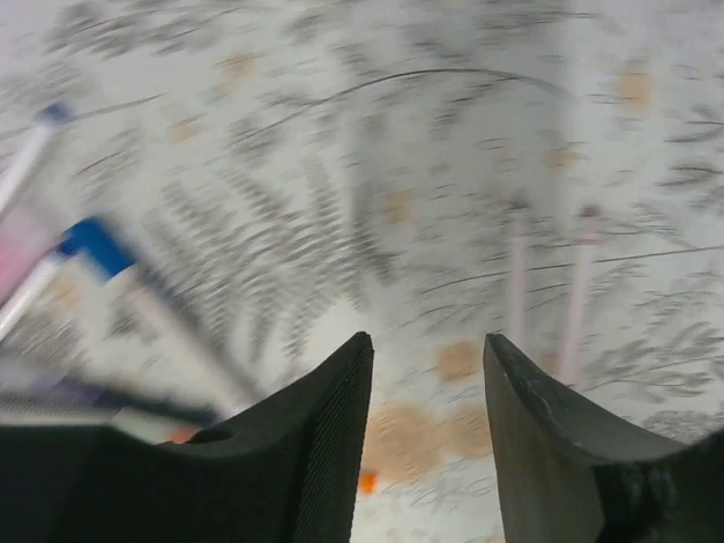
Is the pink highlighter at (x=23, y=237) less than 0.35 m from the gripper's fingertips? Yep.
